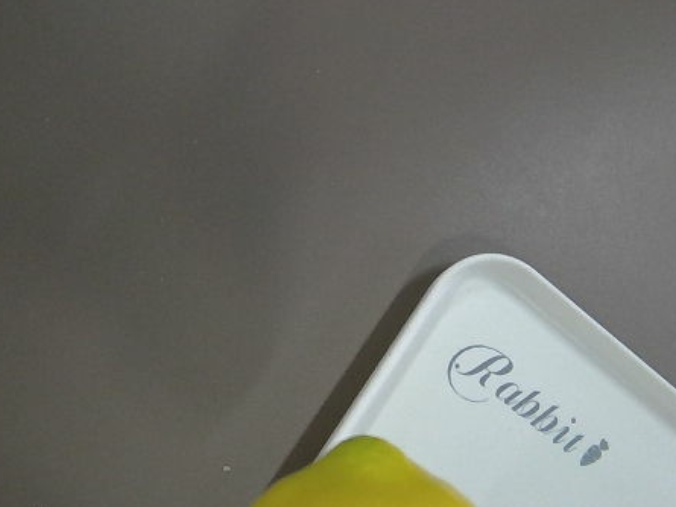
> closer to camera: the surface at [202, 351] or the surface at [615, 413]?
The surface at [202, 351]
> The surface at [351, 287]: more than 0.7 m from the lens or not? Reply YES or NO.
NO
> What's the z-distance of the surface at [394, 339] from the camera? Roughly is fine.
0.30 m
> the surface at [506, 272] further than 0.16 m from cam
Reply YES or NO.
YES
> how far away is the surface at [394, 440] from the camera in this shot
Roughly is fine.
0.30 m
> distance from camera to the surface at [461, 94]? Roughly is fine.
0.33 m
